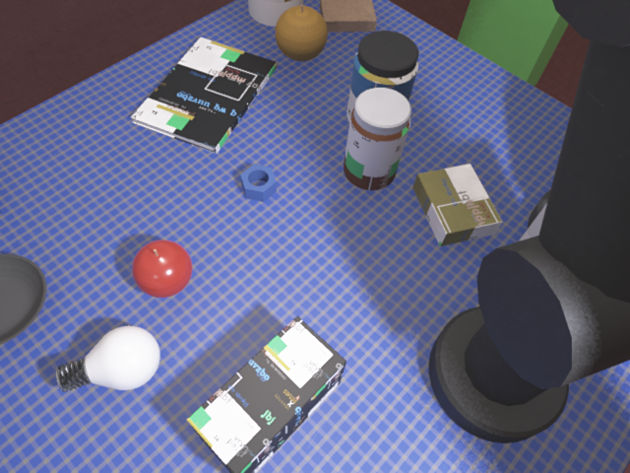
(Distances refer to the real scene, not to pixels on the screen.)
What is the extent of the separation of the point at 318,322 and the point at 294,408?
0.128m

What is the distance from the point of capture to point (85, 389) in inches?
19.35

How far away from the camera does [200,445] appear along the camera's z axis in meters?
0.470

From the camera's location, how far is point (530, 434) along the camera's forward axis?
0.459 m

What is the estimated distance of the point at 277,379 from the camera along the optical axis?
1.434ft

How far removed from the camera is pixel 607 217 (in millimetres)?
277

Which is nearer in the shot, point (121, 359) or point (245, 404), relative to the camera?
point (245, 404)

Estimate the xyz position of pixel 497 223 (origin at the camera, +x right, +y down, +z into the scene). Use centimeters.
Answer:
(21.0, -1.5, 58.6)

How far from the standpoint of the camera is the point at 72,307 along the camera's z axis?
535 millimetres

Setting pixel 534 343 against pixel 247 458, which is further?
pixel 247 458

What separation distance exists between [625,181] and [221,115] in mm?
520

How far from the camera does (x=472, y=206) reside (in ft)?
1.953

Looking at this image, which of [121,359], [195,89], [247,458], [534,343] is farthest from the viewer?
[195,89]

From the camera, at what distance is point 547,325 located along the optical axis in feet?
1.039

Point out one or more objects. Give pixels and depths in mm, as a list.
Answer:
- book (206, 95): 697 mm
- jar (376, 138): 554 mm
- box (456, 204): 596 mm

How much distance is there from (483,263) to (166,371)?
0.322 m

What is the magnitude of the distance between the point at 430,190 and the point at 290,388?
296mm

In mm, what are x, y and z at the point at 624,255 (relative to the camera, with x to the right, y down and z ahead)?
(173, 11, 285)
